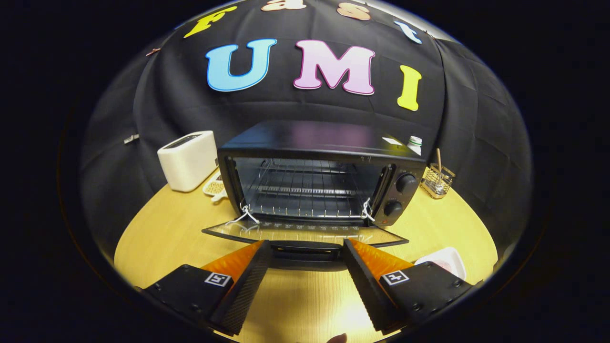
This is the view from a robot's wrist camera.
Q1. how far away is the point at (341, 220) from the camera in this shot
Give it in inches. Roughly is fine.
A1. Approximately 11in.

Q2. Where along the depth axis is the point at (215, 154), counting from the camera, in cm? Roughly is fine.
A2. Approximately 52cm.

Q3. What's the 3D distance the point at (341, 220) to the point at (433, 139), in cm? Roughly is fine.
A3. Approximately 93cm.

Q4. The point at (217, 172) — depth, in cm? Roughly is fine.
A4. Approximately 51cm.

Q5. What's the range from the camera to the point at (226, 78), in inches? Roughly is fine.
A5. Approximately 18in.

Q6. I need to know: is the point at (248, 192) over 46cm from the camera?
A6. Nope.

